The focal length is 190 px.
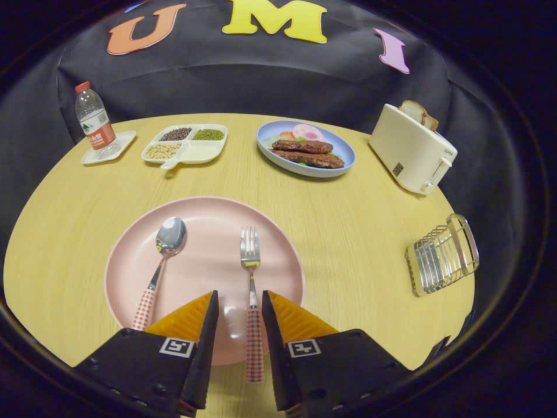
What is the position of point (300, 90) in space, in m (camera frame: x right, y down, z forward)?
(0.099, -0.477, 0.527)

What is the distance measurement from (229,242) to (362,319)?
0.20 meters

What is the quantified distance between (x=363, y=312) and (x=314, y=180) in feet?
0.82

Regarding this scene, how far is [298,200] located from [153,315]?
25.6 centimetres

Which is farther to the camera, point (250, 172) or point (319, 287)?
point (250, 172)

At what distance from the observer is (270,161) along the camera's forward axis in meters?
0.34

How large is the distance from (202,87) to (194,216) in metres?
0.57

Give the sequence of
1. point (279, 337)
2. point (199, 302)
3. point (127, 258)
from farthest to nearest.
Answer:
point (127, 258), point (199, 302), point (279, 337)

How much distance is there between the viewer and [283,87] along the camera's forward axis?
51.5 centimetres

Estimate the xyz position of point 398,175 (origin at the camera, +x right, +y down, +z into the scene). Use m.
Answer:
(0.277, -0.088, 0.353)

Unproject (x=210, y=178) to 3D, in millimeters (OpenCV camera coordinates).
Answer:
(-108, -57, 282)

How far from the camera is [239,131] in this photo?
403mm

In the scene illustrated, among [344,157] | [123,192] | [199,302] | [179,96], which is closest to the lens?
[199,302]

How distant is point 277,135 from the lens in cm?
38.5

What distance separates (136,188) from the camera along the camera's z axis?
0.24 meters

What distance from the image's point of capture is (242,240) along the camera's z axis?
20.7 cm

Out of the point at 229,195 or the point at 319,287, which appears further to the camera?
the point at 229,195

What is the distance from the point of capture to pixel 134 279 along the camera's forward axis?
14.1 centimetres

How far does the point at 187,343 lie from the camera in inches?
2.18

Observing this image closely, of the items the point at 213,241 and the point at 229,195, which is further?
the point at 229,195

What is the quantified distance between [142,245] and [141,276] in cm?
4.2

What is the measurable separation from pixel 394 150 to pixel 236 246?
0.42m

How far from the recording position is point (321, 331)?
0.264 feet
